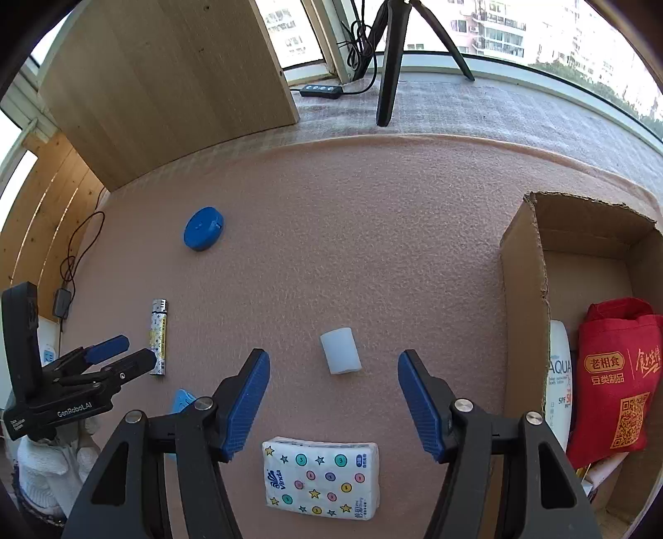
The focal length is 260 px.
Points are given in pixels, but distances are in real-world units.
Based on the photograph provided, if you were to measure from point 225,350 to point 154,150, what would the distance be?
0.397 metres

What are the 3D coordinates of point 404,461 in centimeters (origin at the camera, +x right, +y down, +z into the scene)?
(4.8, 11.6, 13.8)

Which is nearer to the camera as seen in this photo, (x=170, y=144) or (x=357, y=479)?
(x=357, y=479)

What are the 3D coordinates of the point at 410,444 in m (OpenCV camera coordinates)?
(0.052, 0.104, 0.142)

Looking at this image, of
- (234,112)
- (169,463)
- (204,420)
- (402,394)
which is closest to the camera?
(204,420)

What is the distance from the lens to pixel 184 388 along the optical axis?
19.9cm

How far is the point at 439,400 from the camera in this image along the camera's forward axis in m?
0.076

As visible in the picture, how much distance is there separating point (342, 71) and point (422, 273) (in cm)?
32.3

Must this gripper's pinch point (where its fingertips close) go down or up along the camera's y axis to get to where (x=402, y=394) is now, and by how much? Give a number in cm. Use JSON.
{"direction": "down", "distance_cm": 3.4}

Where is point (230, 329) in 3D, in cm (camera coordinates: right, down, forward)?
(-8.8, 3.5, 20.5)

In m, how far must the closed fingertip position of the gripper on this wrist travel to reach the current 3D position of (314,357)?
0.053

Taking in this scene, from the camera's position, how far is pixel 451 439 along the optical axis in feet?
0.200

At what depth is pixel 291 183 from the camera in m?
0.239

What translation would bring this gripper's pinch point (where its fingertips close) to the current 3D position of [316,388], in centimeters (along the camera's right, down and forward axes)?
(-1.2, 3.4, 4.2)

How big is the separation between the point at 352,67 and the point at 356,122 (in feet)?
0.431

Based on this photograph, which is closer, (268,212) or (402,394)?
(402,394)

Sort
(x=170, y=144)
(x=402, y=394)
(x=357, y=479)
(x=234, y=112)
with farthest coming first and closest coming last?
(x=170, y=144)
(x=234, y=112)
(x=402, y=394)
(x=357, y=479)

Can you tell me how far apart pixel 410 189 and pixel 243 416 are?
203 millimetres

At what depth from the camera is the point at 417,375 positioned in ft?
0.296

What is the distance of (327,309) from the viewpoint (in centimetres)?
18.7

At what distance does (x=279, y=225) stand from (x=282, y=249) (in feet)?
0.088

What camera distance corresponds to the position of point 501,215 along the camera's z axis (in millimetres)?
172

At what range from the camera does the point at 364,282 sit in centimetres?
18.6

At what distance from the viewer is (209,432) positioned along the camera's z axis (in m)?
0.063

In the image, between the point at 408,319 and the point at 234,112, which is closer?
the point at 408,319

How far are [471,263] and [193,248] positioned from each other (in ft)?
0.852

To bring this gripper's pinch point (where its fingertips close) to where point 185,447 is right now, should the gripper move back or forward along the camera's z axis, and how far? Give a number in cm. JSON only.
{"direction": "back", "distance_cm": 7.7}
